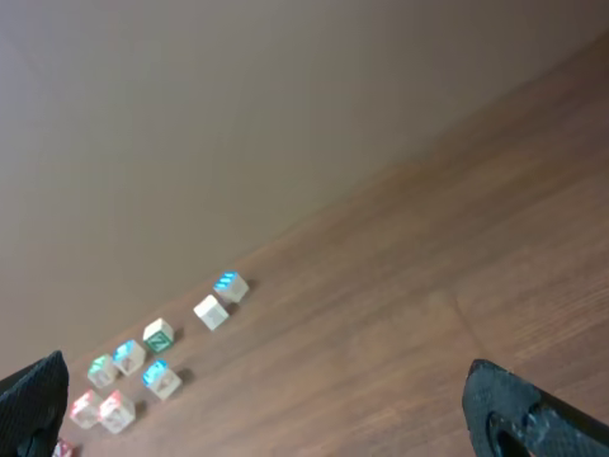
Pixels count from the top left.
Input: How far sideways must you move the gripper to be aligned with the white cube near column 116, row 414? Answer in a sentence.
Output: In the left-right direction, the white cube near column 116, row 414 is displaced from the claw by 17.3 cm left.
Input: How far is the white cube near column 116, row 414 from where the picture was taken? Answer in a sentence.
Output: Looking through the camera, the white cube near column 116, row 414 is about 46.7 cm away.
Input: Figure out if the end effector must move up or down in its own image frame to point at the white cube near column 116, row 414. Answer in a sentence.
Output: For the fingers to point right at the white cube near column 116, row 414, the wrist-cam view says move down.
